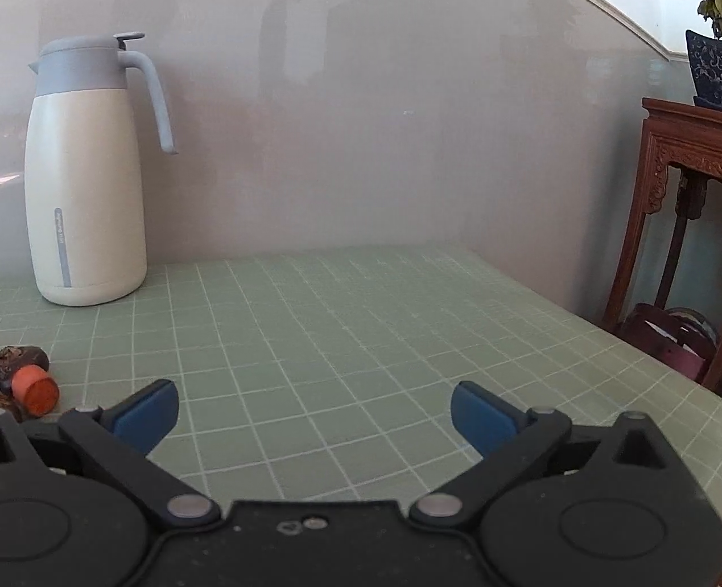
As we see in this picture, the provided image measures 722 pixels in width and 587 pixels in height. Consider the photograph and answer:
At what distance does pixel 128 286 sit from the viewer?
0.381 meters

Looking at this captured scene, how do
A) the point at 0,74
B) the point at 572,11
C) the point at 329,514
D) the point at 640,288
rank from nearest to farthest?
1. the point at 329,514
2. the point at 0,74
3. the point at 572,11
4. the point at 640,288

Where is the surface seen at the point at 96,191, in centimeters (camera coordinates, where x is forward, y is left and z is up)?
(32.5, 24.0, 9.3)

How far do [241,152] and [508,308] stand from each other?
1.195ft

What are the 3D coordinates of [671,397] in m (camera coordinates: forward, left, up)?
(0.295, -0.280, -0.092)

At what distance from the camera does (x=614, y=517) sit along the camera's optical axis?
5.0cm

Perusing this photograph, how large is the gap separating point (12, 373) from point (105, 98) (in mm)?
256

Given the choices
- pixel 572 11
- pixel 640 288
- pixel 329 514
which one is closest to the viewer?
pixel 329 514

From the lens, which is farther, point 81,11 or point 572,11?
point 572,11

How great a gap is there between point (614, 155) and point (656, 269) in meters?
0.429

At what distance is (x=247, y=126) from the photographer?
0.476m

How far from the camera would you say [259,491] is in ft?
0.654

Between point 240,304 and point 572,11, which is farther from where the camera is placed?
point 572,11

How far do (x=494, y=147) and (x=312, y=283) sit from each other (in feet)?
1.335

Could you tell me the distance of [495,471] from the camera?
0.221ft

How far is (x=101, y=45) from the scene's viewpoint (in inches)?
11.25

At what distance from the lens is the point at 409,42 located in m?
0.524

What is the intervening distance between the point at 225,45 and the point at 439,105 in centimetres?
31.8

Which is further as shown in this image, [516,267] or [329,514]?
[516,267]

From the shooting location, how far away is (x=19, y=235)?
392 millimetres

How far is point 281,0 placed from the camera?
43.2 cm

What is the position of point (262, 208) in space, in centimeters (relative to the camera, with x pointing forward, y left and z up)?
(52.3, 12.5, 10.8)

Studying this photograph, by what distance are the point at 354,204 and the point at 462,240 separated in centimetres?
21.2
